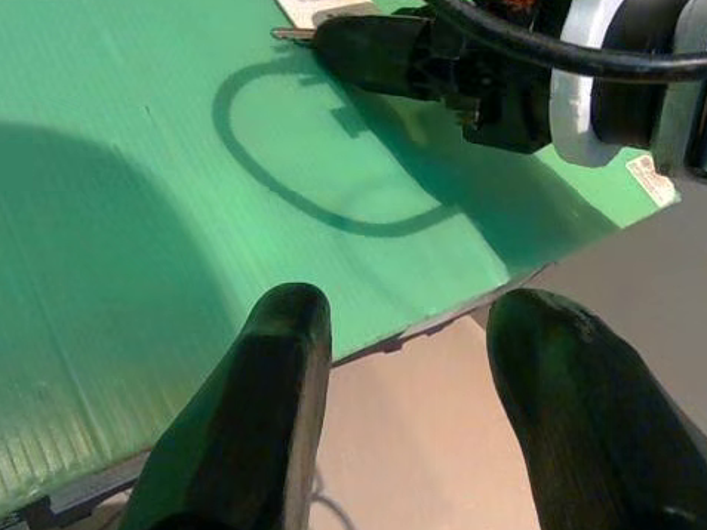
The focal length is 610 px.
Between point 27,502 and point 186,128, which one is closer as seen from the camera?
point 27,502

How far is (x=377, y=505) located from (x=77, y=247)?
0.660 meters

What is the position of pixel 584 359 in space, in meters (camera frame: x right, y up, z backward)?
(0.029, -0.012, -0.073)

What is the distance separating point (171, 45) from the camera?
0.688ft

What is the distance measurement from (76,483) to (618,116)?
0.180 m

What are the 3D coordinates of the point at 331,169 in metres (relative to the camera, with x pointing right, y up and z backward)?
(-0.008, 0.033, -0.211)

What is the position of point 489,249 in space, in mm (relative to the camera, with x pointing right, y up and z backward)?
(51, 6, -222)

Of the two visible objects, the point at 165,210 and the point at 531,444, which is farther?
the point at 165,210

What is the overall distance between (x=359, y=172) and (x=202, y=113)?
0.057 meters

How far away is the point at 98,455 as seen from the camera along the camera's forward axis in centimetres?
14.1

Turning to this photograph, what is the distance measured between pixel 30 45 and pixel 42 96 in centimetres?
2.1

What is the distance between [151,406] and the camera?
0.490 feet

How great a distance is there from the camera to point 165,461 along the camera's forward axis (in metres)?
0.064

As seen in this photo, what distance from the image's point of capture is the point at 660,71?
0.433 ft

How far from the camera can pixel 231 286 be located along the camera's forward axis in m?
0.174

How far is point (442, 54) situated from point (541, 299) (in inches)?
5.04

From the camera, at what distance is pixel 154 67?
202 millimetres

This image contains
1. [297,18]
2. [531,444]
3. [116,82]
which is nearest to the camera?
[531,444]

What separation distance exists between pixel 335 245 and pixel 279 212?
2.1 cm

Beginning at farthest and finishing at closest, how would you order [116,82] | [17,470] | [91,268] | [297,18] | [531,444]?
[297,18] > [116,82] > [91,268] > [17,470] > [531,444]

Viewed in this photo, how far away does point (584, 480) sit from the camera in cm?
6.6

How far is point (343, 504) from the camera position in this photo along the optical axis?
72.9 cm

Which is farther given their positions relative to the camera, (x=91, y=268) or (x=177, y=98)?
(x=177, y=98)
